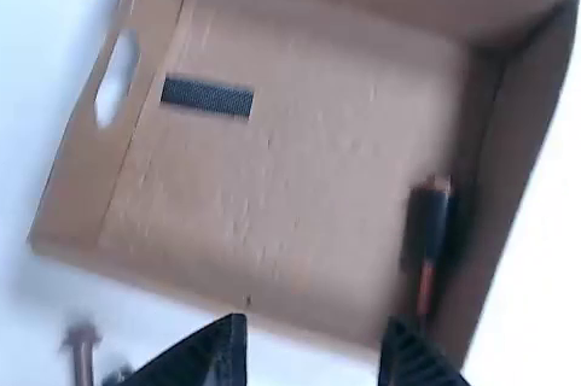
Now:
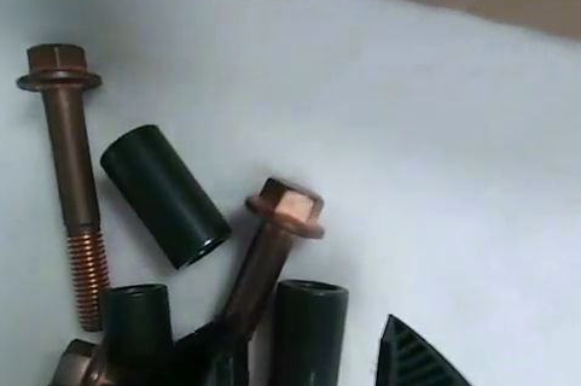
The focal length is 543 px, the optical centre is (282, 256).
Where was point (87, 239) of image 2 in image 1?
out of view
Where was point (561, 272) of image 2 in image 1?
out of view
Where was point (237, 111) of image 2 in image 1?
hidden
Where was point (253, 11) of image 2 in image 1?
[187, 307]
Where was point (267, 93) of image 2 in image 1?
hidden
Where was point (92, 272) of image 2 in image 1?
out of view
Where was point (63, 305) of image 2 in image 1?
out of view
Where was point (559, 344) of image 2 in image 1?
out of view
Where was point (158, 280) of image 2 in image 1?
out of view
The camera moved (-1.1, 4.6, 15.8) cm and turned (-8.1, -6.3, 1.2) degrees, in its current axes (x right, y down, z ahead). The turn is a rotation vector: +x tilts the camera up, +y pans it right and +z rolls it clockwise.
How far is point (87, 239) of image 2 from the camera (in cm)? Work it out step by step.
Same point in image 1: out of view, so can't triangulate
Depth by eye: about 14.2 cm
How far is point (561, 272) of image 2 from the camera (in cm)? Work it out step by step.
Same point in image 1: out of view, so can't triangulate
Depth by eye: about 12.8 cm
